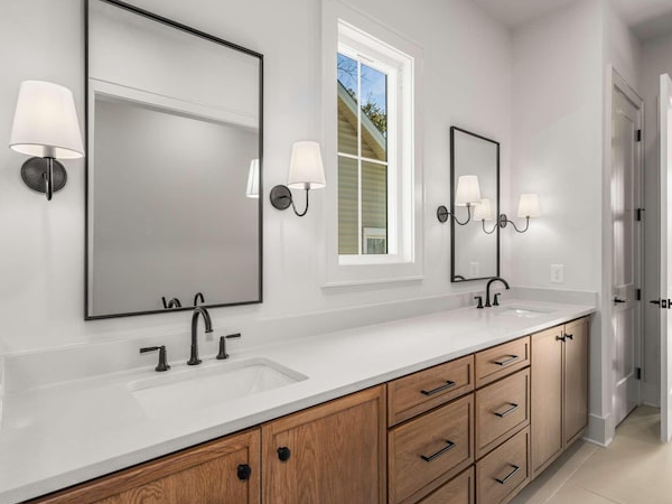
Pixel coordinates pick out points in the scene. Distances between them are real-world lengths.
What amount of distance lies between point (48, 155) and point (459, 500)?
180cm

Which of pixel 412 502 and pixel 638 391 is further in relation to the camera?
pixel 638 391

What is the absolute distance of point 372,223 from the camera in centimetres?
221

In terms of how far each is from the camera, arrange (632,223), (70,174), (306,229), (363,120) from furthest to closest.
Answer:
(632,223) > (363,120) > (306,229) > (70,174)

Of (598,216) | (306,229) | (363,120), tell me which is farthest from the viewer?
(598,216)

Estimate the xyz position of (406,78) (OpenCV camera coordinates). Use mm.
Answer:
(396, -982, 2315)

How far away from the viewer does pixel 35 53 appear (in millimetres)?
1150

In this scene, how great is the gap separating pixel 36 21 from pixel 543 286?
3006 mm

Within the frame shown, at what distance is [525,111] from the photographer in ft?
9.79

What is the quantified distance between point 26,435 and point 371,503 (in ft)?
3.07

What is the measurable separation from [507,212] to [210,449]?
8.97 ft

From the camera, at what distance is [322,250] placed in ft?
6.00

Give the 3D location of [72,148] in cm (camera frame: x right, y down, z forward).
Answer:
(-67, -26, 103)

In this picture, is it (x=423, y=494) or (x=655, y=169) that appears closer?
(x=423, y=494)

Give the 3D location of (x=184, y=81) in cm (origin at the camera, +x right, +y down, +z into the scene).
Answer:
(-53, -60, 143)

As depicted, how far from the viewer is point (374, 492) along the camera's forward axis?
1246mm

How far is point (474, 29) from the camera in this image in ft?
8.97

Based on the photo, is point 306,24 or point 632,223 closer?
point 306,24

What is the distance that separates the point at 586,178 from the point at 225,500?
2.77 m

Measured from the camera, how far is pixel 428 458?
1.42 meters

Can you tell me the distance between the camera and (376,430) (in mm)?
1257

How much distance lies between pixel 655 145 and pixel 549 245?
133cm

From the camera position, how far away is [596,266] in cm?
260
